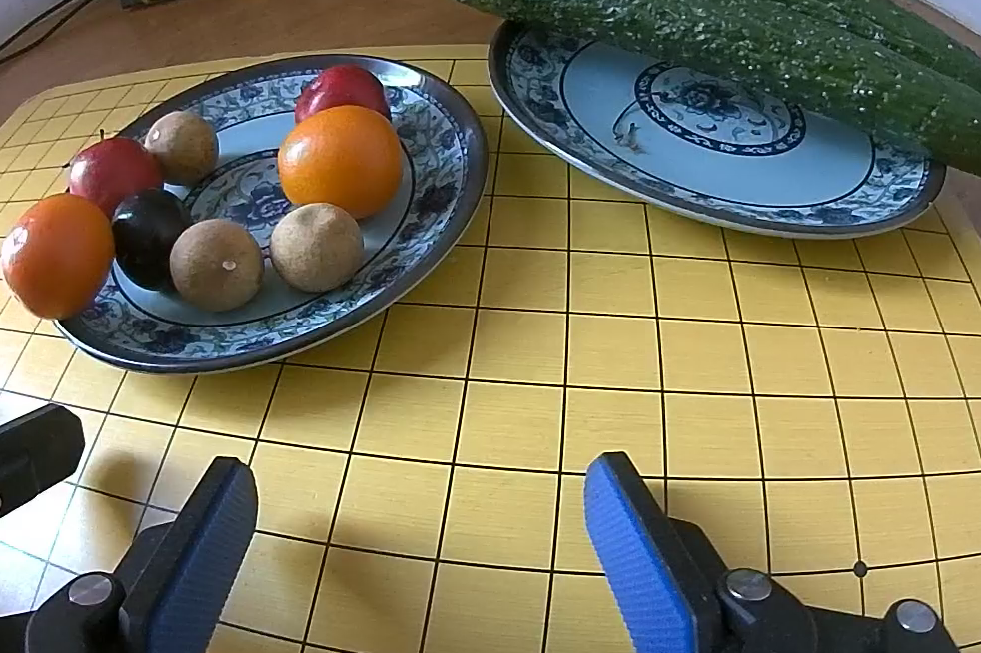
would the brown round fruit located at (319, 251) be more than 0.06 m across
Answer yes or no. no
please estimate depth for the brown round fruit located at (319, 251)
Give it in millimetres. approximately 148 mm
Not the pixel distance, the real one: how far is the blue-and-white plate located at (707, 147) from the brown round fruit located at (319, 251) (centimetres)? approximately 13.2 cm
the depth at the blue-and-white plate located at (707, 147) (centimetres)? approximately 18.5 cm
